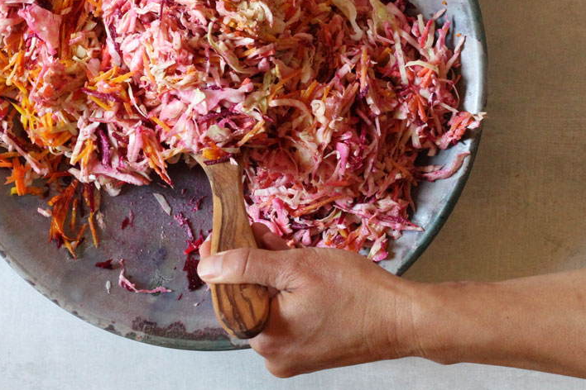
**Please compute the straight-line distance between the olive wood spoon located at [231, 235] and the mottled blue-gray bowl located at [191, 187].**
8.9 cm.

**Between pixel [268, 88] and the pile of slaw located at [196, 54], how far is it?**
4.7 cm.

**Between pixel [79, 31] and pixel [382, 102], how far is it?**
19.1 cm.

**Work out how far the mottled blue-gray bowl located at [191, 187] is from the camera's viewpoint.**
67.4 cm.

